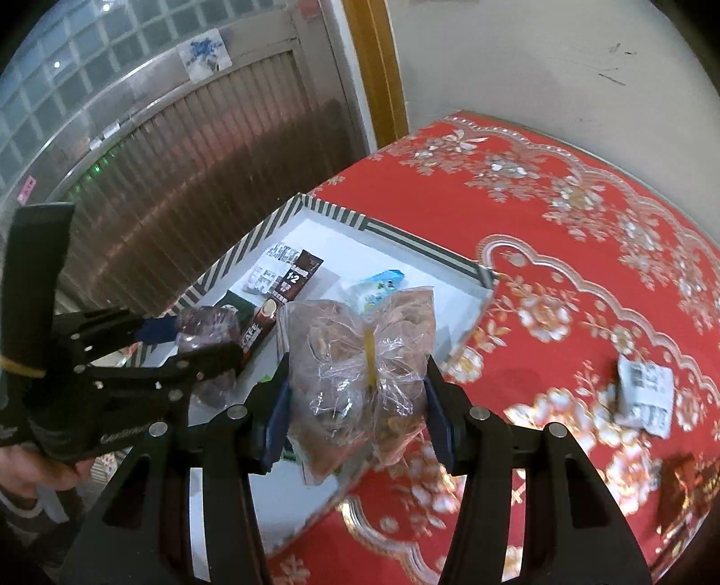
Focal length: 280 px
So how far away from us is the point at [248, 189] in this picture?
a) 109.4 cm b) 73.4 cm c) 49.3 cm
c
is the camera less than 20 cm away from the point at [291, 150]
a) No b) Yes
a
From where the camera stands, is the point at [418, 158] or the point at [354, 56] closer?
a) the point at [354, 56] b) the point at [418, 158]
b
